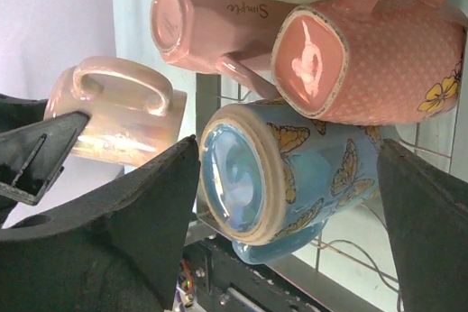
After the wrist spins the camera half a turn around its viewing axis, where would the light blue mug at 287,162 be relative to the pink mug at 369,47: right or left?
right

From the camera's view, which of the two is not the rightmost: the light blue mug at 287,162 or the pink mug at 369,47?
the light blue mug

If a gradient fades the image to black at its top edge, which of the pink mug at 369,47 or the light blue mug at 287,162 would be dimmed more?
the pink mug

